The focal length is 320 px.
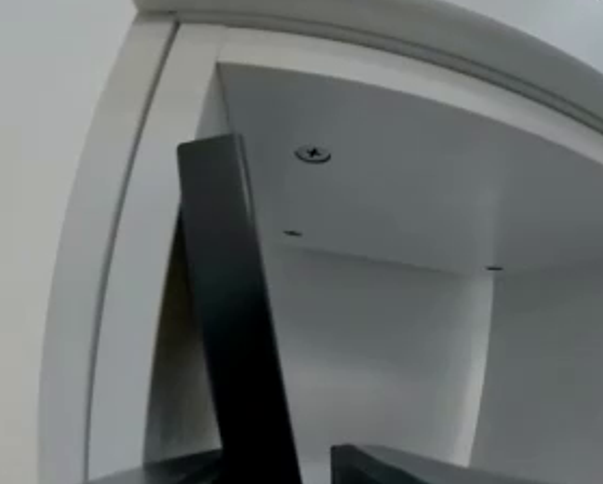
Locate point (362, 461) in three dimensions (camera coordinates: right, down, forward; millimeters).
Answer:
(20, 71, 91)

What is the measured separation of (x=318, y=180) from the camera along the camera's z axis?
0.16m

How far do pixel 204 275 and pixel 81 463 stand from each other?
60 mm

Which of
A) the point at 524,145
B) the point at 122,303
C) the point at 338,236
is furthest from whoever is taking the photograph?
the point at 338,236

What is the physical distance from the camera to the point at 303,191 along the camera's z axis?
175mm

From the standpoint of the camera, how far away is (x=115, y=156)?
0.08 meters

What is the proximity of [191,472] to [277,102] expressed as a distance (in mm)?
115

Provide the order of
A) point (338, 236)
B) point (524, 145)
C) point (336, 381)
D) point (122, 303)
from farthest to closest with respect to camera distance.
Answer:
point (336, 381)
point (338, 236)
point (524, 145)
point (122, 303)

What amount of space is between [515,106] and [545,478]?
269 millimetres

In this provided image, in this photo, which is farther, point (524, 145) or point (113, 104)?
point (524, 145)

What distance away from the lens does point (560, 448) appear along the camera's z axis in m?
0.18

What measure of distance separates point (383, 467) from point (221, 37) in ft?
0.46

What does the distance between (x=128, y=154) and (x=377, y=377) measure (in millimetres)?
299

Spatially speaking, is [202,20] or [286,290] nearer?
[202,20]

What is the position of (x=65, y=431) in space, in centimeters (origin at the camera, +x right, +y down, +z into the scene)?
(-6.0, 4.6, 6.2)

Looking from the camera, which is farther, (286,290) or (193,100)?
(286,290)

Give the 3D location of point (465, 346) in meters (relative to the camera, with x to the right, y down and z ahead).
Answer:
(0.178, 0.109, 0.317)

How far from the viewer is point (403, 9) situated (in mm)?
84

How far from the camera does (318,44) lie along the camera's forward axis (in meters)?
0.09

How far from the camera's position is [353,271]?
1.059ft

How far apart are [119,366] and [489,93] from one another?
134 mm

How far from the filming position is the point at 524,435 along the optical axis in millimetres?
219

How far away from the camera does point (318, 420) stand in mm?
288
